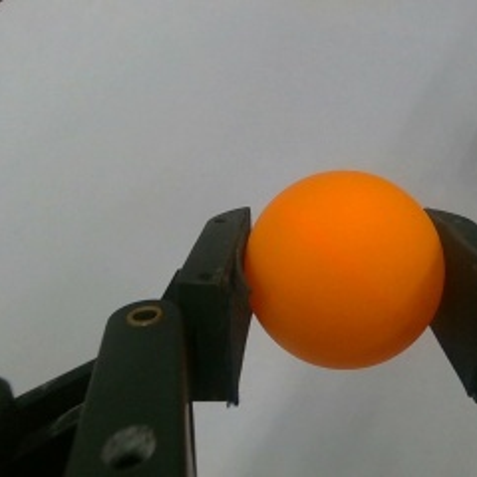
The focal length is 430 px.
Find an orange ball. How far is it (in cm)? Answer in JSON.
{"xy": [342, 249], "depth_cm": 8.0}
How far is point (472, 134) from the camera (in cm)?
30.0
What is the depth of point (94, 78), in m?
0.274
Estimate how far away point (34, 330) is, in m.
0.204
